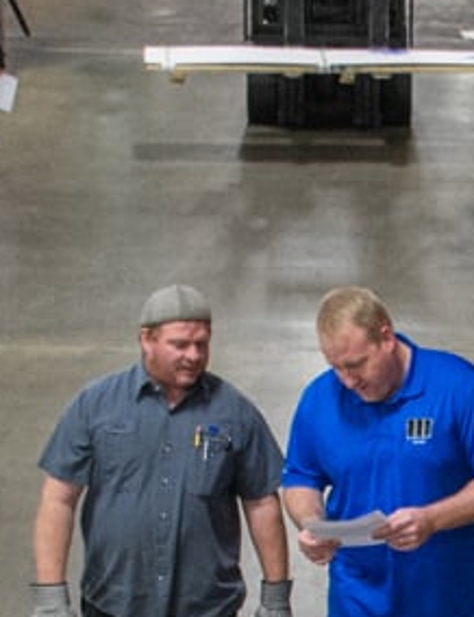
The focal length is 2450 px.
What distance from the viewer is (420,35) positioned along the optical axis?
2260 cm

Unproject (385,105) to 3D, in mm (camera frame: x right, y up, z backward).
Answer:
(1122, 1530, -18469)

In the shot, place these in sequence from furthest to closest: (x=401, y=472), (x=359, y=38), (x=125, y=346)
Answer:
(x=359, y=38), (x=125, y=346), (x=401, y=472)

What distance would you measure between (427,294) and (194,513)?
7353 mm

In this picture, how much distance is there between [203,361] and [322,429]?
38cm

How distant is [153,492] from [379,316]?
0.86 metres

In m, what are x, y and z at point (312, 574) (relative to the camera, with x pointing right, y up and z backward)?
(0.30, -1.08, -9.92)

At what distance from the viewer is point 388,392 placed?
6582 millimetres

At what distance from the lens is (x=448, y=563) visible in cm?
669

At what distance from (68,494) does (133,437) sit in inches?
10.7

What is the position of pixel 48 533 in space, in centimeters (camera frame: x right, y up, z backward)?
(-53, -64, -692)

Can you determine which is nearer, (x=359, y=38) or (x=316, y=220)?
(x=316, y=220)

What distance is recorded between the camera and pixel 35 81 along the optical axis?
2004 centimetres

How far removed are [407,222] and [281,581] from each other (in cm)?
883

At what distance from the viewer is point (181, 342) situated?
263 inches

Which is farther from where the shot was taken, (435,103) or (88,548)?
(435,103)

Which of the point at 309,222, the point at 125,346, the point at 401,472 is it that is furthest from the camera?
the point at 309,222

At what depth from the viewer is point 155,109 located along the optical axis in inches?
749

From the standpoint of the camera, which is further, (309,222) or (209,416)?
(309,222)

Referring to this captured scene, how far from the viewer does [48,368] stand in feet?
41.3

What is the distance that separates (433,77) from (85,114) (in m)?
3.32

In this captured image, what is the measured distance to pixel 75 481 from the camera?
690 cm

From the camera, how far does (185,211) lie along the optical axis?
15904mm
